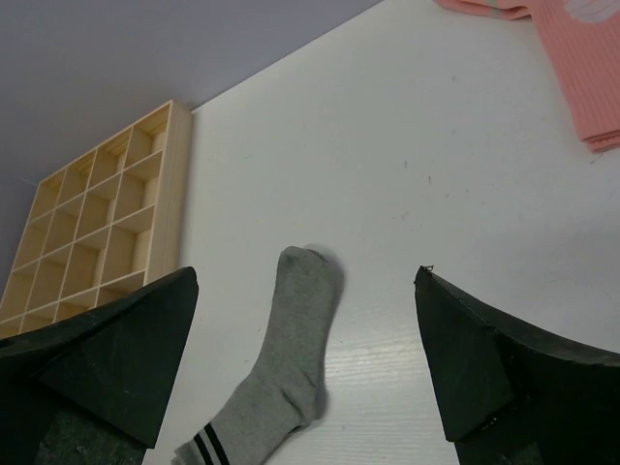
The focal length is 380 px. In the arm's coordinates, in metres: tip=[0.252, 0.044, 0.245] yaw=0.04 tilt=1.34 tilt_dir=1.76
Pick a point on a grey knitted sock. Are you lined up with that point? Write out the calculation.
Grey knitted sock: pixel (272, 404)
Where the gripper would land, going straight down: (456, 348)
Error right in the picture ~ -0.197 m
Error up in the picture ~ -0.046 m
Picture right, in the arm's axes = (cos(yaw), sin(yaw)) = (cos(0.04), sin(0.04)) = (0.999, 0.040)
Picture up, in the arm's axes = (-sin(yaw), cos(yaw)) = (-0.040, 0.999)
Move = error right * picture right + error up * picture up = -0.197 * (0.999, 0.040) + (-0.046) * (-0.040, 0.999) = (-0.195, -0.054) m
New position = tip + move = (0.252, 0.044) + (-0.195, -0.054) = (0.057, -0.010) m
Length of the move = sqrt((-0.195)**2 + (-0.054)**2) = 0.202 m
Lined up (within 0.02 m)? 0.202 >= 0.02, so no
